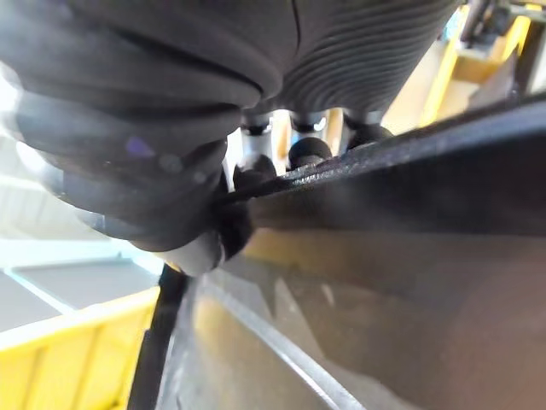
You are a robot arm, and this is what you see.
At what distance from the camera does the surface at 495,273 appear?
around 1.8 in
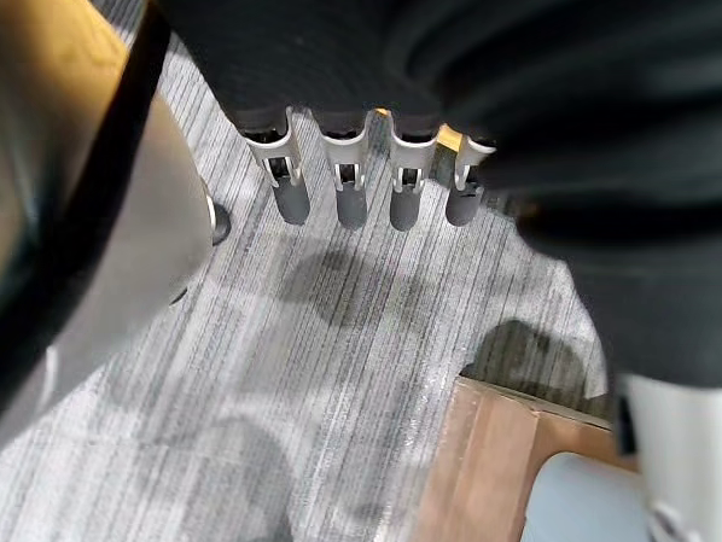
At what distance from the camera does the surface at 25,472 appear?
around 18.1 in
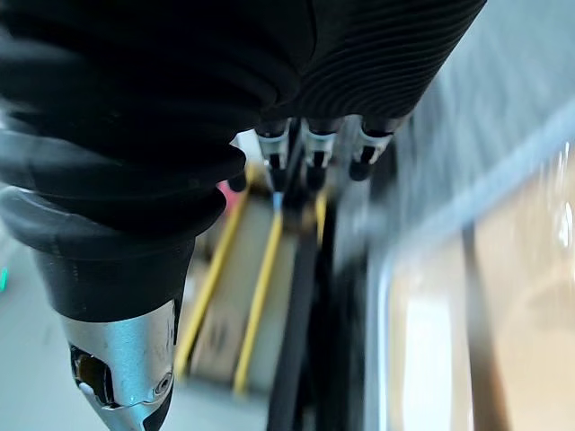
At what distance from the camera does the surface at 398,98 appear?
around 3.4 in
